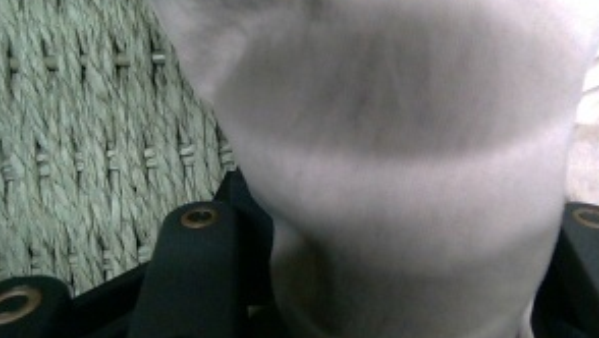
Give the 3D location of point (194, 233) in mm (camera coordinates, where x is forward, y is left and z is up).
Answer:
(77, 17, -11)

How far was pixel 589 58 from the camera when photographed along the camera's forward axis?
0.189 ft

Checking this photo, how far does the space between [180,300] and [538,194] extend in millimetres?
52

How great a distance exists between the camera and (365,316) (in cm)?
6.4

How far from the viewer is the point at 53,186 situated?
0.118 metres

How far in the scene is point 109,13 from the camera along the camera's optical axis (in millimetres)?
116

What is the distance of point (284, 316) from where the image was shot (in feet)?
0.246

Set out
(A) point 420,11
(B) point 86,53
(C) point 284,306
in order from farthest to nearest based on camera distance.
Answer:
1. (B) point 86,53
2. (C) point 284,306
3. (A) point 420,11

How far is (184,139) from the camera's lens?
0.118 meters

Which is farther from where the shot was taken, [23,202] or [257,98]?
[23,202]

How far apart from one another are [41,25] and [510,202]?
116mm

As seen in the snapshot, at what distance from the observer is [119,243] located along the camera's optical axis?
0.392 feet

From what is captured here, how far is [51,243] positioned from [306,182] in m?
0.087

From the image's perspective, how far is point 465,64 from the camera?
5.2cm

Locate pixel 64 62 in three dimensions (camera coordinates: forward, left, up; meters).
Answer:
(0.115, 0.058, 0.027)

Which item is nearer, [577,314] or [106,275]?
[577,314]

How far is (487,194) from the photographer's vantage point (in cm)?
5.7

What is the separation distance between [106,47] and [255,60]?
70mm

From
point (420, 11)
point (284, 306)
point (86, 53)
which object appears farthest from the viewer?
point (86, 53)

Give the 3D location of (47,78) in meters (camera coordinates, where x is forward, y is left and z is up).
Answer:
(0.117, 0.063, 0.023)

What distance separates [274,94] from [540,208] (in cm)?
4.1
